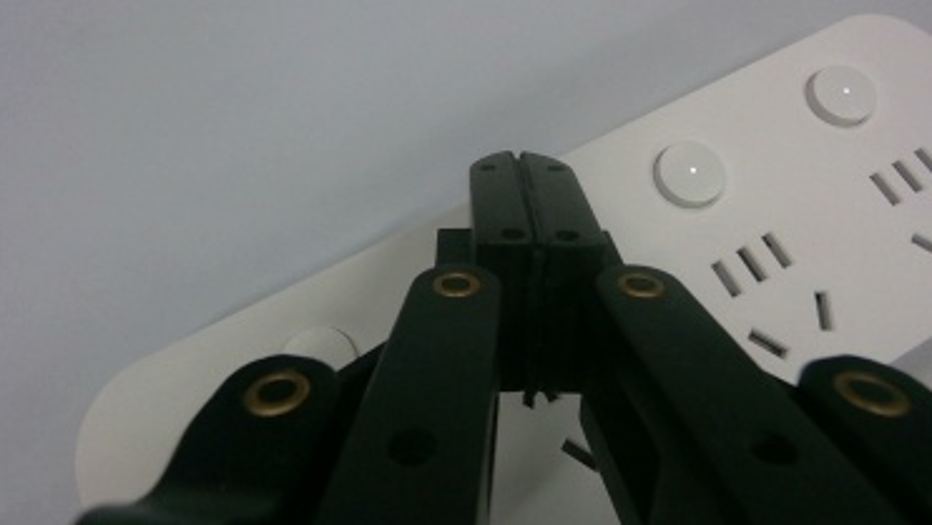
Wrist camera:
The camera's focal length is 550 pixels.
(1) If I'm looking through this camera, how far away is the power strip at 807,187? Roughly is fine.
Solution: 11 centimetres
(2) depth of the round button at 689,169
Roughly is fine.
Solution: 11 centimetres
